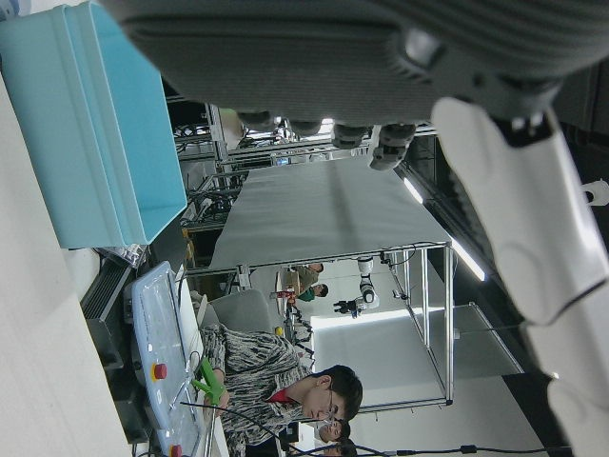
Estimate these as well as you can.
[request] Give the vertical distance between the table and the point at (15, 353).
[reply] 0.0 cm
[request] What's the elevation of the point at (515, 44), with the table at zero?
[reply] 37.1 cm
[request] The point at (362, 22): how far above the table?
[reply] 35.1 cm
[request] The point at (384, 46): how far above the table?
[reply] 35.5 cm
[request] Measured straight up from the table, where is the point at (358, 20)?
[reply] 35.0 cm
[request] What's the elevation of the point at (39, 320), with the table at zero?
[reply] 0.0 cm
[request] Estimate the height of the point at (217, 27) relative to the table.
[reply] 32.6 cm
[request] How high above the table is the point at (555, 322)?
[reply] 40.0 cm
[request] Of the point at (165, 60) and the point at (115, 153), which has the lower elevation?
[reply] the point at (115, 153)
